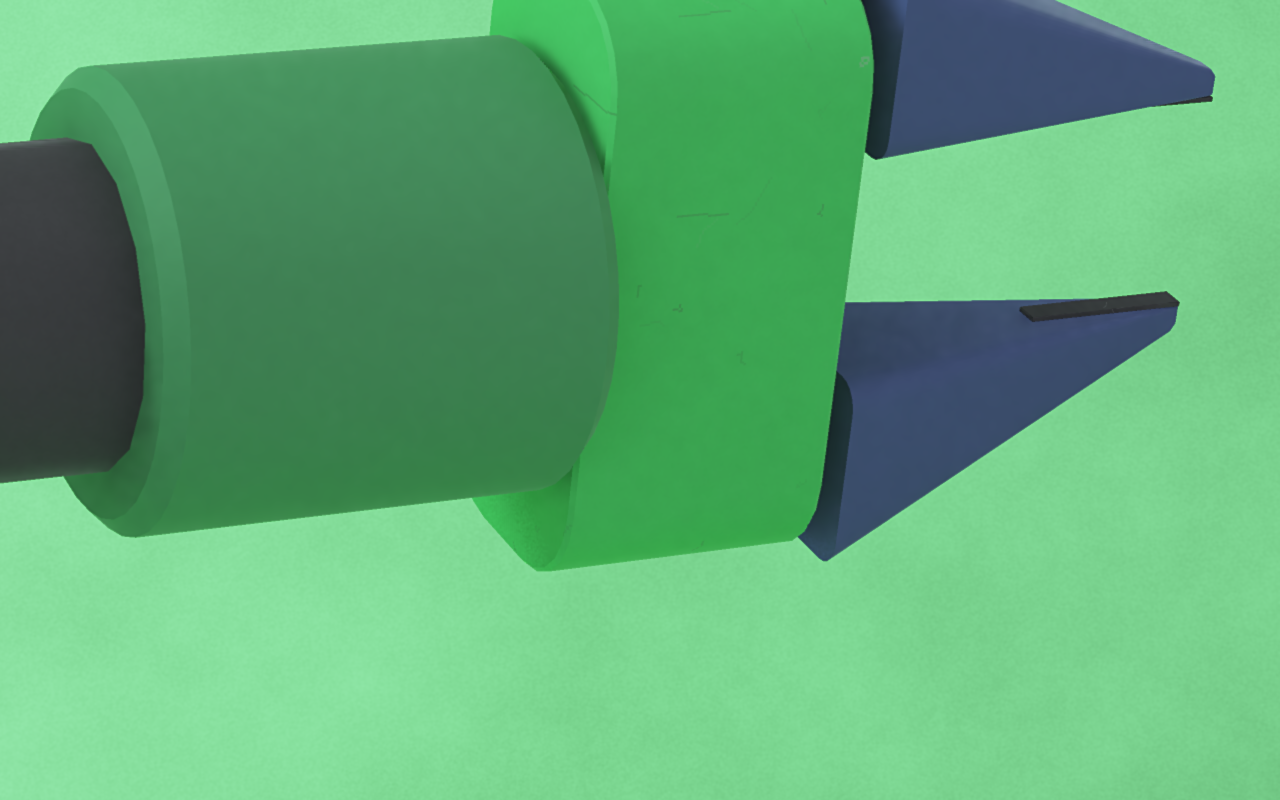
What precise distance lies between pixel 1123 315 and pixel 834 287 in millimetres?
71

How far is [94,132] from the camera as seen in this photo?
0.705 m

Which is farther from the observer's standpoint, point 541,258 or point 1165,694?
point 1165,694

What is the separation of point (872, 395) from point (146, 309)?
127 millimetres

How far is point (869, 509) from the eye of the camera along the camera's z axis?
77.2 centimetres

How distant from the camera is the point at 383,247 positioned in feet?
2.290

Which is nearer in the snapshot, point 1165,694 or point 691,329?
point 691,329

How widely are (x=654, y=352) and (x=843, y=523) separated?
0.174ft

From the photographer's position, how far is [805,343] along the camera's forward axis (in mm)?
746

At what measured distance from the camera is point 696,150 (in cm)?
72.2

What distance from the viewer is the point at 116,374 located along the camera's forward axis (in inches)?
27.33

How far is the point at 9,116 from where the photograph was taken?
0.911 meters

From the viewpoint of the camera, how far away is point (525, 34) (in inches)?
29.05

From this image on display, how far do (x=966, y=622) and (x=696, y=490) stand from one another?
0.128 metres

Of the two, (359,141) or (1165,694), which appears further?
(1165,694)

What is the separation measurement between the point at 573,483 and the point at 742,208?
0.049m

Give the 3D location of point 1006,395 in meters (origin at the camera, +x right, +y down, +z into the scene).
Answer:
(0.058, -0.001, 0.782)

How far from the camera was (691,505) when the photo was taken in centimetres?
75.0

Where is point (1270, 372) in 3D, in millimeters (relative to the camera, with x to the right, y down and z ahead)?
(113, -5, 885)

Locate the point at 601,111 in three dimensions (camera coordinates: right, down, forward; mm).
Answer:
(-6, -42, 716)
